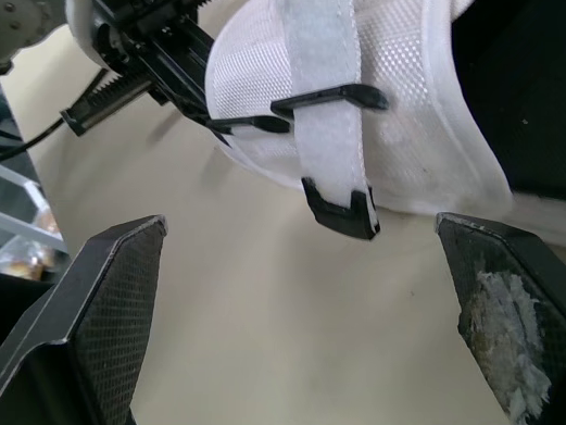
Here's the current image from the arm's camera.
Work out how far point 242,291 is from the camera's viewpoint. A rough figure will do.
17 cm.

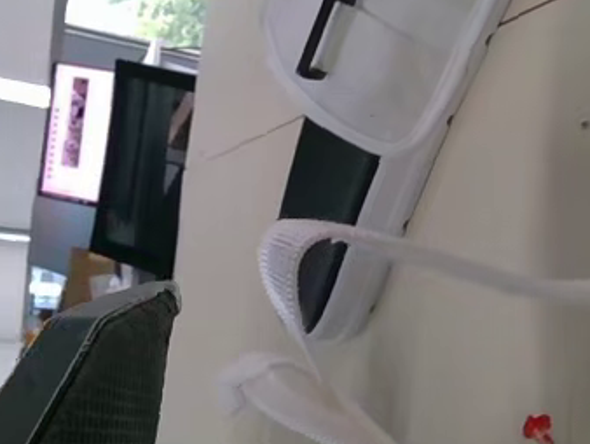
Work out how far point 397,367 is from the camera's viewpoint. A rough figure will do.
27 cm.

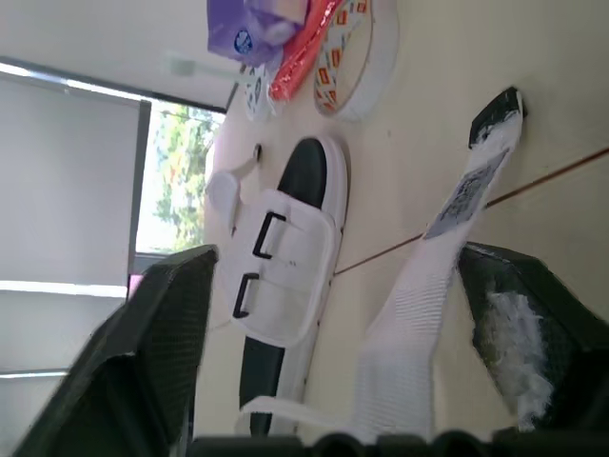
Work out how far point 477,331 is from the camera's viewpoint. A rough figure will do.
9 cm.

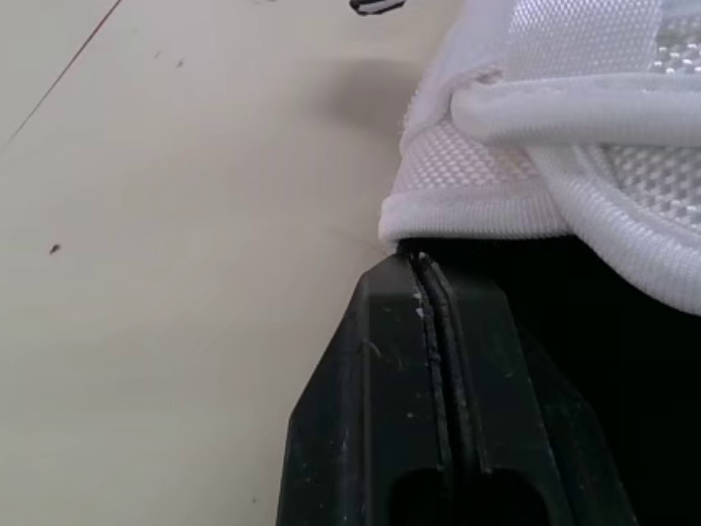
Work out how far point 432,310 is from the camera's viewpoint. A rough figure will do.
7 cm.

